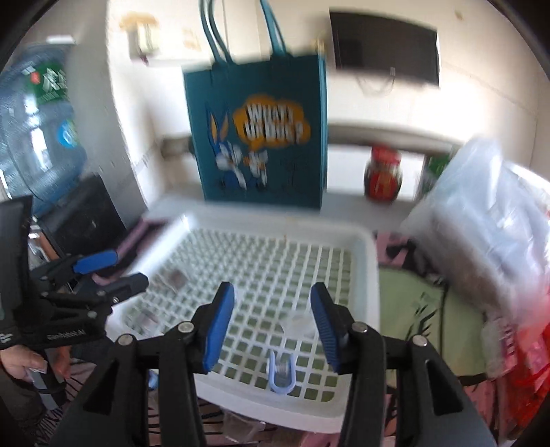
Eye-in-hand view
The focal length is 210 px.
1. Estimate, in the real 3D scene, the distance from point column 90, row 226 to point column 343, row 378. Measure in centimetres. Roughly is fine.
56
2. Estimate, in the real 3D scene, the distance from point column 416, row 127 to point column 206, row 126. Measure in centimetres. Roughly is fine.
144
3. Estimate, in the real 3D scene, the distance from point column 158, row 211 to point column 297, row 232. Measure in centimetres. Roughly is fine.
33
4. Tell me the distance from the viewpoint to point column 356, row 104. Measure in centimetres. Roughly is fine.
113
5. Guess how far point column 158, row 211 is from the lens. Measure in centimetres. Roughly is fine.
44
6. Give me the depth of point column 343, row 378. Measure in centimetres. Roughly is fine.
15
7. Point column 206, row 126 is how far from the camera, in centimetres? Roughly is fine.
35
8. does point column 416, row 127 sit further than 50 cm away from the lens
yes
